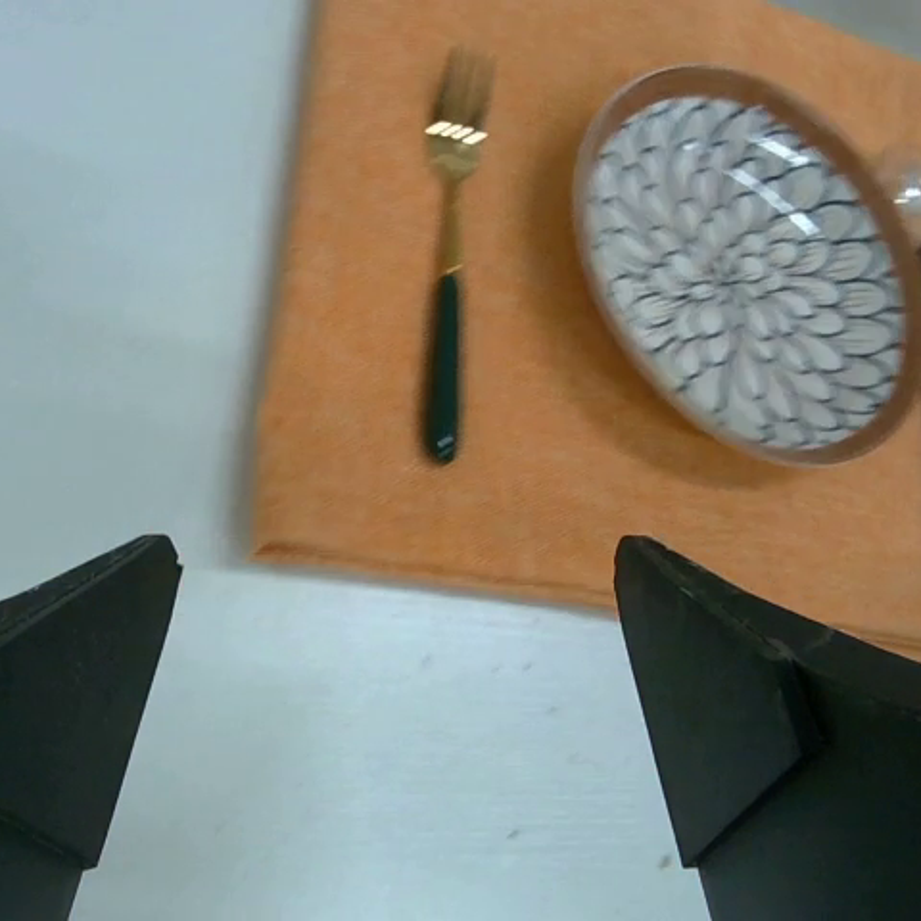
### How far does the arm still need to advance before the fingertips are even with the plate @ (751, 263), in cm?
24.2cm

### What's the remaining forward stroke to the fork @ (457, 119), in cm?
25.6cm

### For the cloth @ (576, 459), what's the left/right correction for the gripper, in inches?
2.6in right

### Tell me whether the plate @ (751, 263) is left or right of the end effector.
right

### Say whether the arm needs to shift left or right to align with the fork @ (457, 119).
right

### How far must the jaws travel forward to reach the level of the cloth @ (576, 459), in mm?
125mm

